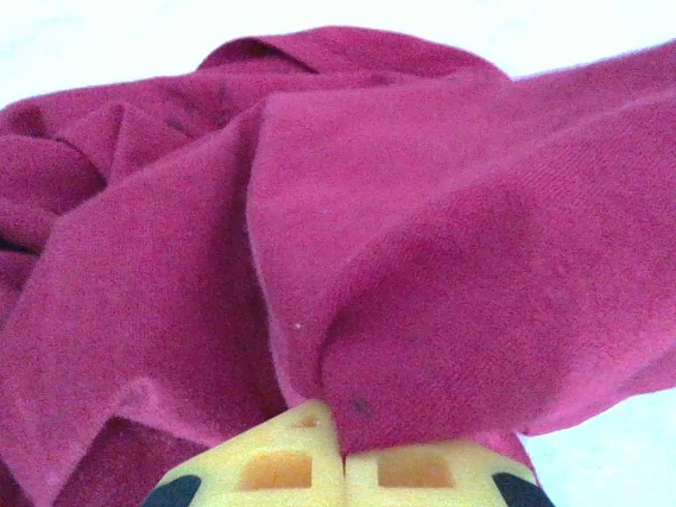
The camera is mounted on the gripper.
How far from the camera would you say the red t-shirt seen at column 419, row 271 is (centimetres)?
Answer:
8.0
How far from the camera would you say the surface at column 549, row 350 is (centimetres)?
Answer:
7.0
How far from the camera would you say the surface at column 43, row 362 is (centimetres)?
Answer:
10.9
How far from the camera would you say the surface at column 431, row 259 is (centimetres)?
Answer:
7.9
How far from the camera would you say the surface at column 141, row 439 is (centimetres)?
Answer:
12.1
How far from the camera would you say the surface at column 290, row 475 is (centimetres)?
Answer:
7.2
